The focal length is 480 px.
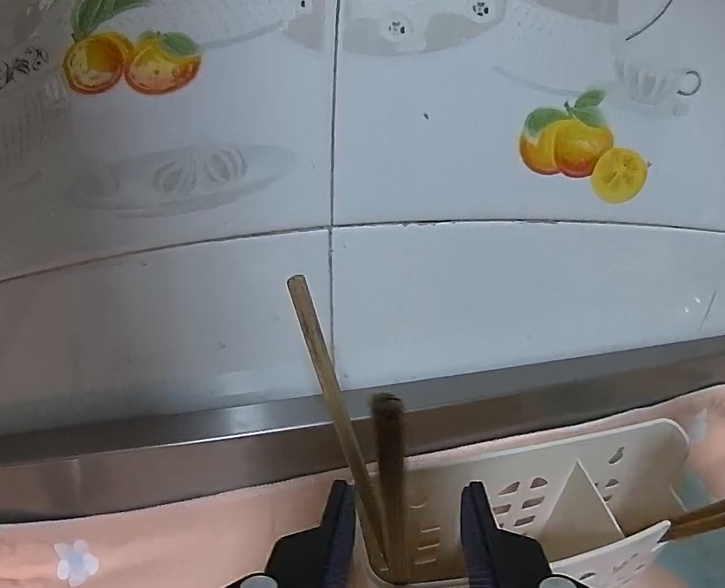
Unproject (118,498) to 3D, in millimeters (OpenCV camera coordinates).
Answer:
(-163, 125, 266)

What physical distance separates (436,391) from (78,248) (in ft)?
0.751

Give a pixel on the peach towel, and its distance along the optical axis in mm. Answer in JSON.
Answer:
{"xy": [168, 535], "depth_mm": 275}

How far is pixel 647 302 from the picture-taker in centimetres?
32.5

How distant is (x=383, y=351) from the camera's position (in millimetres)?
293

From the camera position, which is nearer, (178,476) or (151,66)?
(151,66)

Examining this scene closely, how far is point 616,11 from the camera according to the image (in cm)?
20.9

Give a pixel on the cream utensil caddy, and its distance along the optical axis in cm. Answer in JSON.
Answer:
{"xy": [560, 535], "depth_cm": 24.8}

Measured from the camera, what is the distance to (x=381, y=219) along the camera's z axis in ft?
0.820

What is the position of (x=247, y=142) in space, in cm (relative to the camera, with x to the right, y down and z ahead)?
(-5.4, -7.2, 21.5)

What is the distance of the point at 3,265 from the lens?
0.677 ft

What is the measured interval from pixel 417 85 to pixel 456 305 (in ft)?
0.439

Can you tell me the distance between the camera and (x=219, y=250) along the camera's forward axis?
0.238m

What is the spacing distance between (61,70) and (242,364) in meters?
0.192

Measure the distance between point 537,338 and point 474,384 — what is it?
57 mm

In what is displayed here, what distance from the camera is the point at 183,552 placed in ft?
0.895

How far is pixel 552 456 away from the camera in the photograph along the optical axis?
228mm

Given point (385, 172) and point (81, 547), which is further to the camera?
point (81, 547)

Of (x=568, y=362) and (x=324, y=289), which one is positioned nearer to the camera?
(x=324, y=289)
